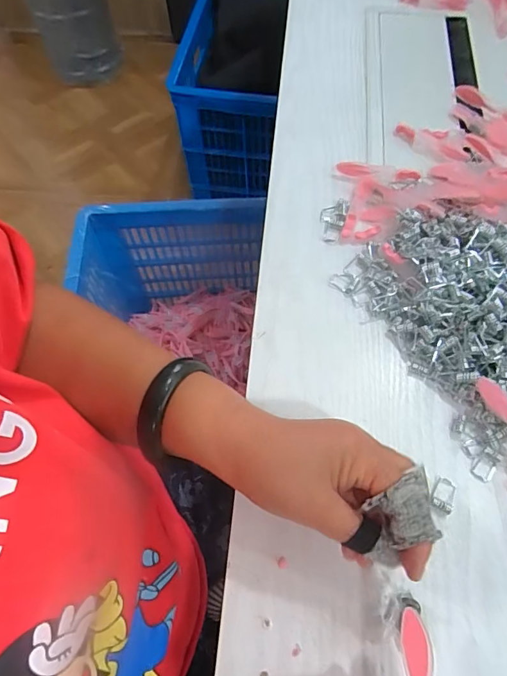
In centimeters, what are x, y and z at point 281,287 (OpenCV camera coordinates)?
(2.4, -4.1, 38.0)

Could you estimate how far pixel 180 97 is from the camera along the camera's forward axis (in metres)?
1.02

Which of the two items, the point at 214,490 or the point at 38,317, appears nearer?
the point at 38,317

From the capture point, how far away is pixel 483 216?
14.27 inches

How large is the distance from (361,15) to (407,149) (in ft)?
0.73

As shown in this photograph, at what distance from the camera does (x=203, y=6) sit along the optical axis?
1126 mm

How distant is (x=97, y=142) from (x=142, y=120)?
173 millimetres

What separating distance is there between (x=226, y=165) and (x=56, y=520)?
1.08 meters

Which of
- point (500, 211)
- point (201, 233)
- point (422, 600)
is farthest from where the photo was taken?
point (201, 233)

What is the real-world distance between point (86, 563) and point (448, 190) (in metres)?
0.39

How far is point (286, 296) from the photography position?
0.38 m

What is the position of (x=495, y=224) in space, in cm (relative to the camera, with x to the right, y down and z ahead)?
(19.0, -8.8, 35.4)

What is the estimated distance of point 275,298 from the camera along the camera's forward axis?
14.75 inches

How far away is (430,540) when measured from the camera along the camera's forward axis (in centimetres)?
21.4

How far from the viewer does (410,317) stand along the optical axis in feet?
1.13

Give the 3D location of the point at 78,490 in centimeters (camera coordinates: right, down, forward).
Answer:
(-9.4, 8.3, 23.7)

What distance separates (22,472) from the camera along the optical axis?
20.7 centimetres

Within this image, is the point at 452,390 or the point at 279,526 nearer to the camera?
the point at 279,526

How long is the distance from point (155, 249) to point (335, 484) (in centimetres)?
80.1

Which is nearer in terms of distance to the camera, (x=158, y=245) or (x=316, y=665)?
(x=316, y=665)

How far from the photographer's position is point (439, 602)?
25.7cm

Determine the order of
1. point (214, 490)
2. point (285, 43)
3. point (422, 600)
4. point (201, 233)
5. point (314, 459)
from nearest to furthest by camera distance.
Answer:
point (314, 459) < point (422, 600) < point (214, 490) < point (285, 43) < point (201, 233)

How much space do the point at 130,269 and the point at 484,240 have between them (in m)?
0.78
